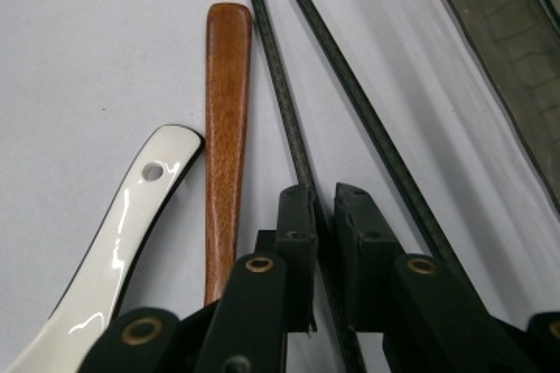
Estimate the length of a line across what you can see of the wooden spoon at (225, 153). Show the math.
Physical span ≈ 1.2 cm
Opposite edges: (205, 153), (243, 154)
Apparent span = √((243 - 205)² + (154 - 153)²) = 38 px
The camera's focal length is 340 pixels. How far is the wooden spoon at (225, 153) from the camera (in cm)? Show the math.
Depth = focal length · physical span / apparent span = 340 · 1.2 / 38 = 10.7 cm
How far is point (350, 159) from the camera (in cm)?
11.4
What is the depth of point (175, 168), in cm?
10.4
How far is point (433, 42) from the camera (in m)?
0.12
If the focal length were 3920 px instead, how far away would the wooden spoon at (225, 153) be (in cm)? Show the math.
Depth = focal length · physical span / apparent span = 3920 · 1.2 / 38 = 123.8 cm
